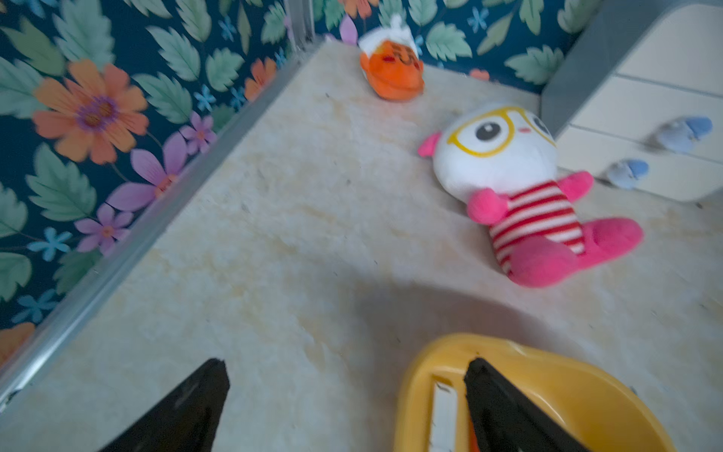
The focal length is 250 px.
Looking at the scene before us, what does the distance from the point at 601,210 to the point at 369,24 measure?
43.1 cm

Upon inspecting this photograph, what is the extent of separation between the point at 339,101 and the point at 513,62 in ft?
0.92

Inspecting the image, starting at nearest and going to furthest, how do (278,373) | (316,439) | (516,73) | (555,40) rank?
(316,439), (278,373), (555,40), (516,73)

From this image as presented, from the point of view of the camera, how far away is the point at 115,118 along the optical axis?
29.2cm

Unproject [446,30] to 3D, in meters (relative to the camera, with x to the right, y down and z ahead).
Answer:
(0.151, -0.292, 0.403)

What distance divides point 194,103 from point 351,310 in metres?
0.36

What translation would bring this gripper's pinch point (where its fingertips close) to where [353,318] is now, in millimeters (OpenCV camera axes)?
(1, 32, 147)

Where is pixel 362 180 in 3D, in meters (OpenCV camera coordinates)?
(0.013, -0.053, 0.317)

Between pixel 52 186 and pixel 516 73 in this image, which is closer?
pixel 52 186

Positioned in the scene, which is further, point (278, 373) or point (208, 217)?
point (208, 217)

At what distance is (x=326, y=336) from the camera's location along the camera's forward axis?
0.772 ft

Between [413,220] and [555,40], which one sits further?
[555,40]

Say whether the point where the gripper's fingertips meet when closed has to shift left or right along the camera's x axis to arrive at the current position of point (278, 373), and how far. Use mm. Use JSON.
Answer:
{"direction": "left", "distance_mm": 64}

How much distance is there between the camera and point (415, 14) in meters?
0.40

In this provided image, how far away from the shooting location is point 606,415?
0.17m

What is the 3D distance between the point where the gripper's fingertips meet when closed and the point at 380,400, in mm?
147

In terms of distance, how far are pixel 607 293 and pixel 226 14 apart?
0.57m

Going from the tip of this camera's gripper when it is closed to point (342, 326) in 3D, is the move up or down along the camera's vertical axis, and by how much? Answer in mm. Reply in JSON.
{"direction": "down", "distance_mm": 38}

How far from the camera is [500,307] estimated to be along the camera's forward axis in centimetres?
24.7

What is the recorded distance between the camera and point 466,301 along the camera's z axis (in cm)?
24.9

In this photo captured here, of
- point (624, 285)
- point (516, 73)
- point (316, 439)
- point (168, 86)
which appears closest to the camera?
point (316, 439)

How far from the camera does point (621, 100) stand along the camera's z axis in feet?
0.80

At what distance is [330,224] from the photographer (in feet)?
0.95

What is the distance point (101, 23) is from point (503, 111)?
1.338ft

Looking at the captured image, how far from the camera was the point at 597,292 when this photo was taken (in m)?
0.25

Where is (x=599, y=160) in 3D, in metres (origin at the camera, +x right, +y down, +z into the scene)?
(0.292, -0.073, 0.297)

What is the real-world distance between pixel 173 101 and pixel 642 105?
0.53 m
